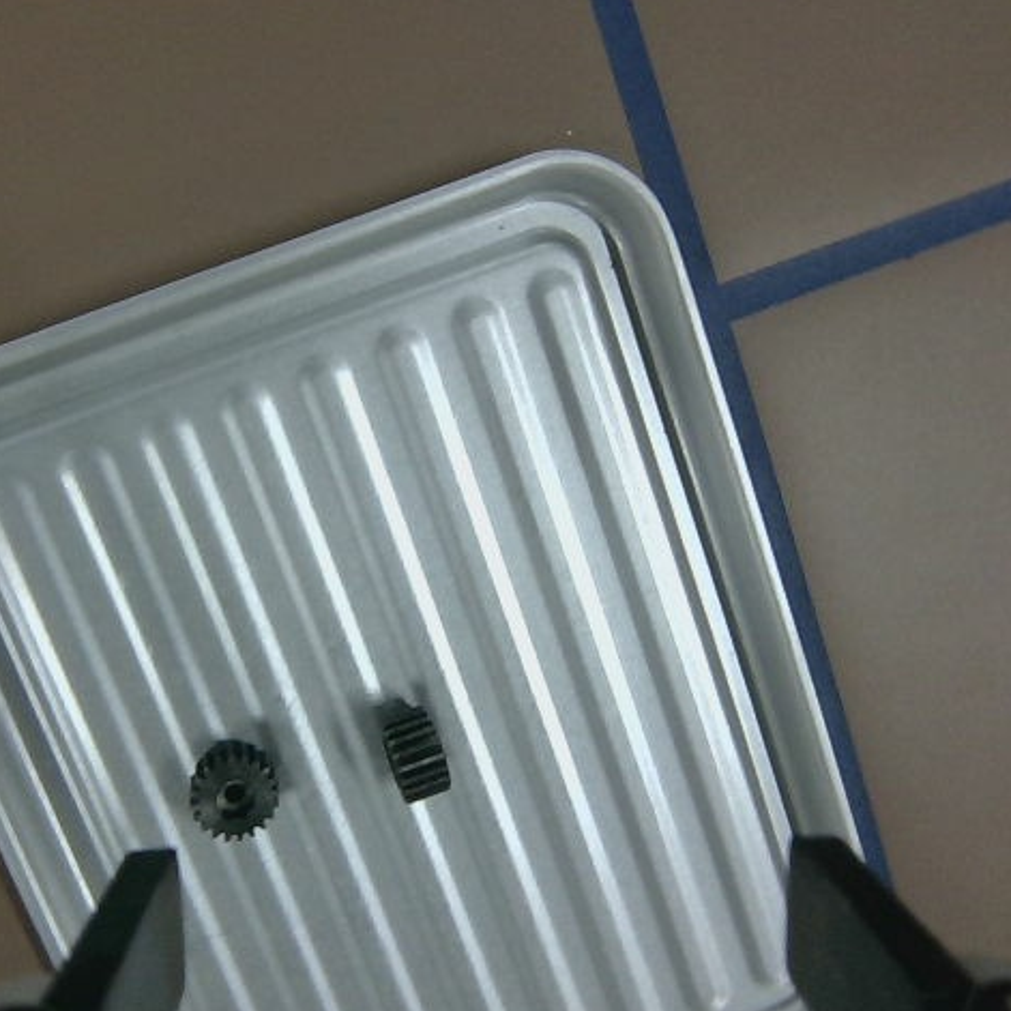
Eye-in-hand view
Input: Looking from the camera, where would a wedge on the small black bearing gear near (415, 752) stop it from drifting sideways into the small dark bearing gear near (235, 784), left or right?
Output: left
Input: Would a coin placed midway between the small black bearing gear near (415, 752) and the small dark bearing gear near (235, 784) be on the right of the small dark bearing gear near (235, 784) in the photo?
Output: yes
